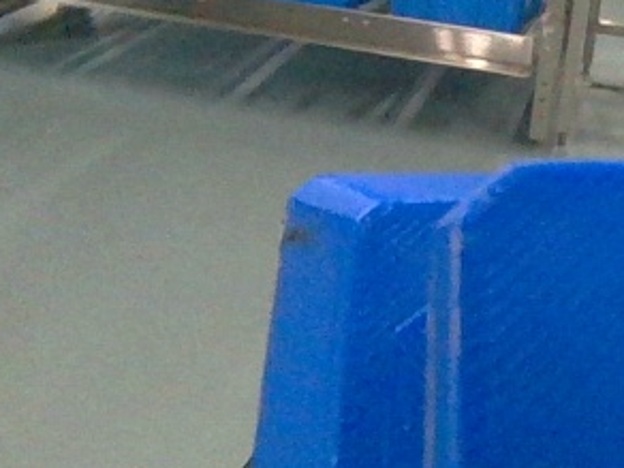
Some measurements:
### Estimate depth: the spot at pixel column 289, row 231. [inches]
~2.7 inches

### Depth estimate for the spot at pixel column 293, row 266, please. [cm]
~6.9 centimeters

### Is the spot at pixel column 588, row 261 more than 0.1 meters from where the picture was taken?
No

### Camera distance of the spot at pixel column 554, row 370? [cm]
~5.9 centimeters

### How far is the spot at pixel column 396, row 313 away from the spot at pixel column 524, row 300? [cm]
~1.0 centimeters

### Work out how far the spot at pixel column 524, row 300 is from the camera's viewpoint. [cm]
~6.0 centimeters

